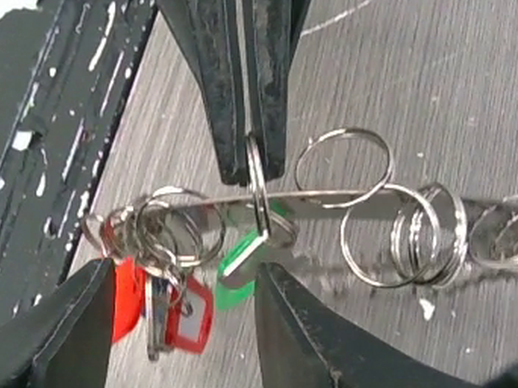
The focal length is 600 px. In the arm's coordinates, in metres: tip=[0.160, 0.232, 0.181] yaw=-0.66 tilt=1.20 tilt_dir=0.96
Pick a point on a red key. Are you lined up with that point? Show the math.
Red key: at (131, 276)
Going straight down, the gripper lands at: (229, 341)
Gap right in the picture: about -0.016 m
Gap up in the picture: about 0.003 m
Picture right, in the arm's axes = (cos(yaw), sin(yaw)) = (cos(-0.66), sin(-0.66)) = (0.790, -0.613)
Picture up, in the arm's axes = (-sin(yaw), cos(yaw)) = (0.613, 0.790)
Move = gap right * picture right + gap up * picture up = -0.016 * (0.790, -0.613) + 0.003 * (0.613, 0.790) = (-0.011, 0.012) m
Target = tip + move = (0.160, 0.232) + (-0.011, 0.012) = (0.149, 0.244) m
Length of the move = sqrt((-0.011)^2 + 0.012^2) = 0.016 m
Lined up (within 0.02 m)? 0.016 < 0.02, so yes
